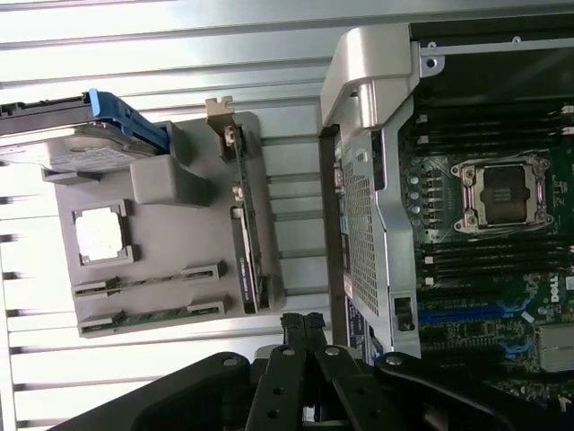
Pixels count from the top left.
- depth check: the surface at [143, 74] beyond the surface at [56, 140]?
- Yes
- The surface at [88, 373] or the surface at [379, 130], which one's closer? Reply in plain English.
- From the camera's viewpoint, the closer of the surface at [379, 130] and the surface at [88, 373] is the surface at [379, 130].
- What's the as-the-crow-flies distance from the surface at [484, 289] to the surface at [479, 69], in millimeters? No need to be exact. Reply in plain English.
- The surface at [484, 289] and the surface at [479, 69] are 218 mm apart.
